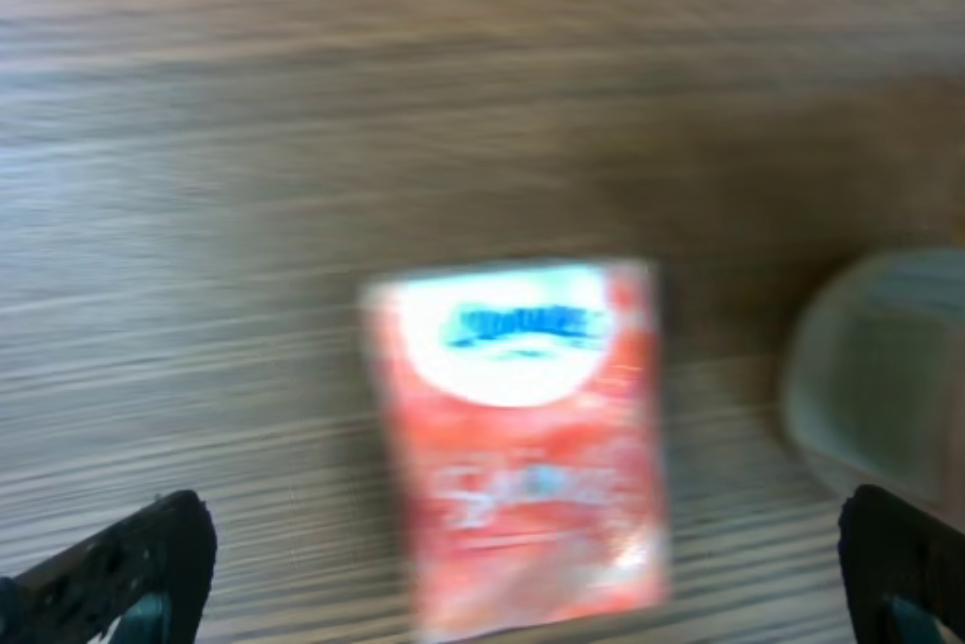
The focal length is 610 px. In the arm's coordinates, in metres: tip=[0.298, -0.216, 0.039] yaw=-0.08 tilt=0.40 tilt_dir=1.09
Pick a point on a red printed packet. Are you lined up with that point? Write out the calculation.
Red printed packet: at (513, 346)
Where the gripper would land: (506, 477)
Offset right in the picture ≈ 0.001 m
Offset up in the picture ≈ 0.026 m
Picture right, in the arm's axes = (cos(yaw), sin(yaw)) = (cos(-0.08), sin(-0.08)) = (0.997, -0.080)
Picture up, in the arm's axes = (-sin(yaw), cos(yaw)) = (0.080, 0.997)
Move = offset right × picture right + offset up × picture up = 0.001 × (0.997, -0.080) + 0.026 × (0.080, 0.997) = (0.003, 0.026) m
Goal = tip + move = (0.298, -0.216) + (0.003, 0.026) = (0.301, -0.190) m
Length of the move = √(0.003² + 0.026²) = 0.026 m
Lined up (within 0.02 m)? 0.026 ≥ 0.02, so no
